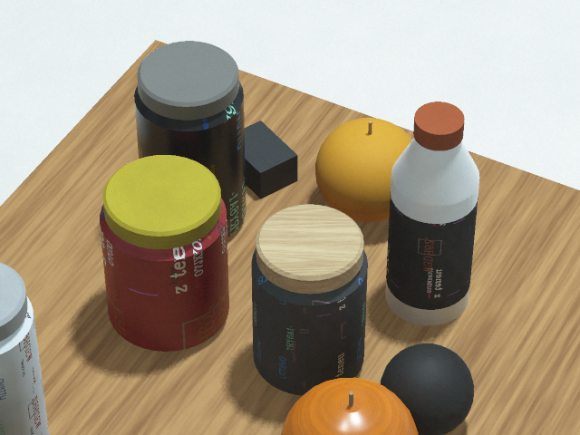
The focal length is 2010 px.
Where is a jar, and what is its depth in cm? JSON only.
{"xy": [195, 115], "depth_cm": 125.5}
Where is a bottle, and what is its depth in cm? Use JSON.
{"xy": [432, 219], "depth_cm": 122.3}
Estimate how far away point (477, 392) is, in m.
1.248
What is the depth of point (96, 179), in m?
1.386
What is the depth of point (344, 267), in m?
1.177
